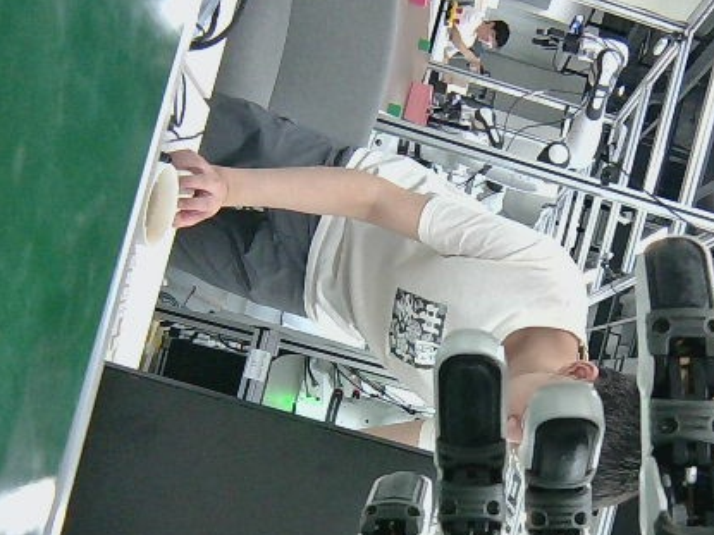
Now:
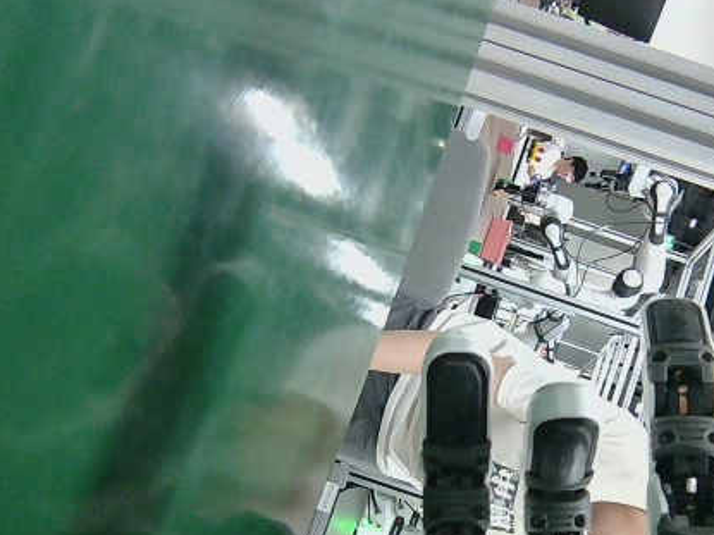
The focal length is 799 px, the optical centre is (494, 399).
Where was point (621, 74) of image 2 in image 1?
out of view
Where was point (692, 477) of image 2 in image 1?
moved
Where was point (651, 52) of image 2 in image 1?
out of view
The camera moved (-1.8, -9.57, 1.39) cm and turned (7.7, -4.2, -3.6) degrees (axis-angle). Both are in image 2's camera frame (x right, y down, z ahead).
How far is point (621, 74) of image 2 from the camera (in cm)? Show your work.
Same point in image 1: out of view, so can't triangulate
Depth ≈ 47.6 cm
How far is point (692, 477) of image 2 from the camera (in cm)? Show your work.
Same point in image 1: it moved, so can't triangulate
Depth ≈ 18.3 cm
